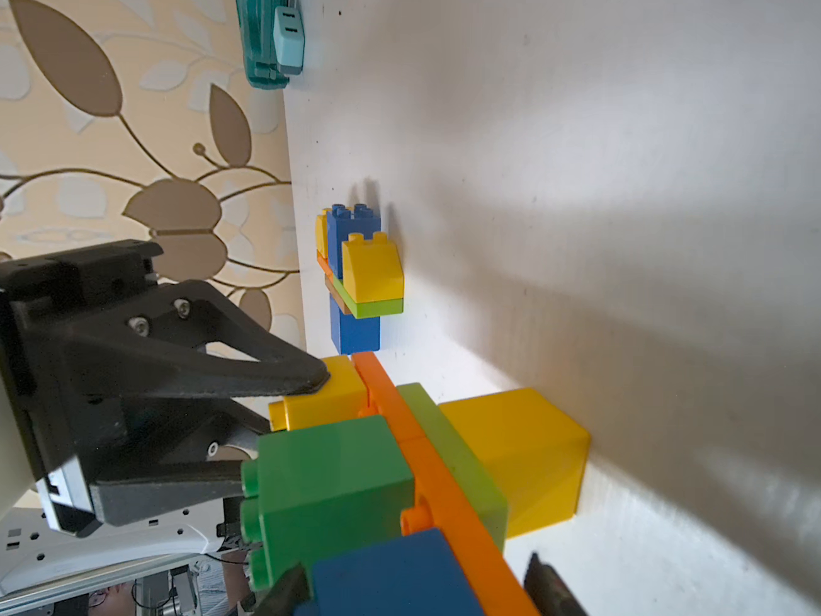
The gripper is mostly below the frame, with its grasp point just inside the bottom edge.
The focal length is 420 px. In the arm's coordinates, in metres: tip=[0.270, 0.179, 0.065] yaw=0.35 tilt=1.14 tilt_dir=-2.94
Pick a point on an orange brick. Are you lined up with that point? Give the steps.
Orange brick: at (441, 509)
Spot straight below the gripper: (609, 517)
Gap right in the picture: about -0.002 m
Gap up in the picture: about 0.018 m
Picture right, in the arm's axes = (cos(yaw), sin(yaw)) = (cos(0.35), sin(0.35)) = (0.939, 0.343)
Picture up, in the arm's axes = (-sin(yaw), cos(yaw)) = (-0.343, 0.939)
Move = gap right * picture right + gap up * picture up = -0.002 * (0.939, 0.343) + 0.018 * (-0.343, 0.939) = (-0.008, 0.016) m
Target = tip + move = (0.270, 0.179) + (-0.008, 0.016) = (0.262, 0.195) m
Length of the move = sqrt((-0.008)^2 + 0.016^2) = 0.018 m
Lined up (within 0.02 m)? 0.018 < 0.02, so yes
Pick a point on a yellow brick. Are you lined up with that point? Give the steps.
Yellow brick: at (529, 443)
Spot straight below the gripper: (609, 517)
Gap right in the picture: about -0.016 m
Gap up in the picture: about 0.017 m
Picture right, in the arm's axes = (cos(yaw), sin(yaw)) = (cos(0.35), sin(0.35)) = (0.939, 0.343)
Picture up, in the arm's axes = (-sin(yaw), cos(yaw)) = (-0.343, 0.939)
Move = gap right * picture right + gap up * picture up = -0.016 * (0.939, 0.343) + 0.017 * (-0.343, 0.939) = (-0.021, 0.010) m
Target = tip + move = (0.270, 0.179) + (-0.021, 0.010) = (0.249, 0.189) m
Length of the move = sqrt((-0.021)^2 + 0.010^2) = 0.023 m
Lined up (within 0.02 m)? 0.023 >= 0.02, so no
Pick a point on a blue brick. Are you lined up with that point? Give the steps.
Blue brick: at (344, 220)
Spot straight below the gripper: (609, 517)
Gap right in the picture: about -0.194 m
Gap up in the picture: about 0.067 m
Picture right, in the arm's axes = (cos(yaw), sin(yaw)) = (cos(0.35), sin(0.35)) = (0.939, 0.343)
Picture up, in the arm's axes = (-sin(yaw), cos(yaw)) = (-0.343, 0.939)
Move = gap right * picture right + gap up * picture up = -0.194 * (0.939, 0.343) + 0.067 * (-0.343, 0.939) = (-0.205, -0.004) m
Target = tip + move = (0.270, 0.179) + (-0.205, -0.004) = (0.065, 0.175) m
Length of the move = sqrt((-0.205)^2 + (-0.004)^2) = 0.205 m
Lined up (within 0.02 m)? 0.205 >= 0.02, so no
